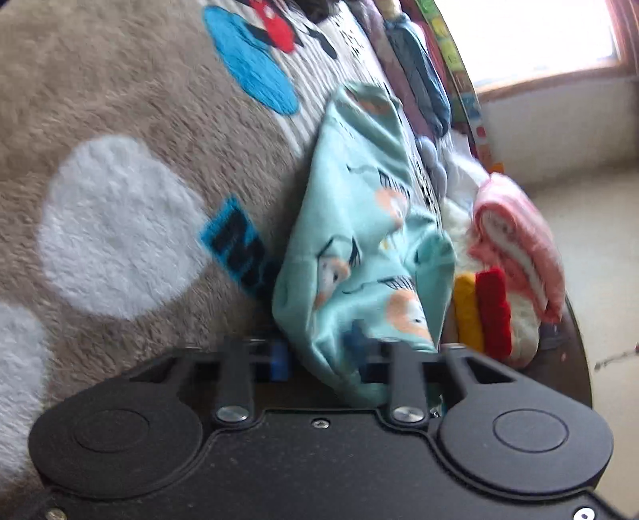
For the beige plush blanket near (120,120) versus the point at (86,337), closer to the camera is the point at (86,337).
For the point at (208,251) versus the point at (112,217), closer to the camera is the point at (112,217).
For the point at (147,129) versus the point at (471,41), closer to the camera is the point at (147,129).
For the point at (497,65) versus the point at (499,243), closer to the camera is the point at (499,243).
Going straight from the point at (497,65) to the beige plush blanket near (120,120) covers 1.994 metres.
